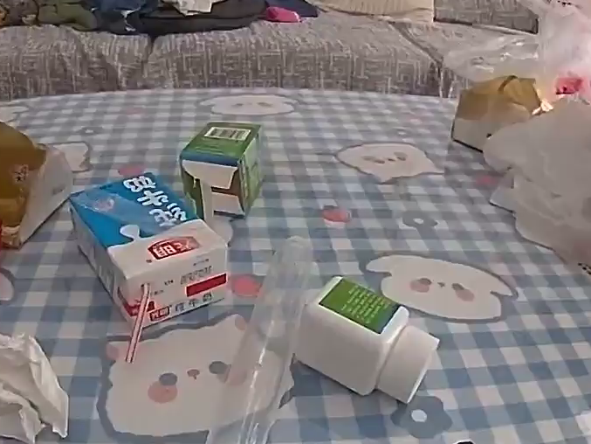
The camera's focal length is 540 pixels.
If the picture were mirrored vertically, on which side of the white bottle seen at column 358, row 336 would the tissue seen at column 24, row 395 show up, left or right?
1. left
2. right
1.

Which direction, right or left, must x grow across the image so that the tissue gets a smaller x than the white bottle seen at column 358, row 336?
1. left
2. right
2.

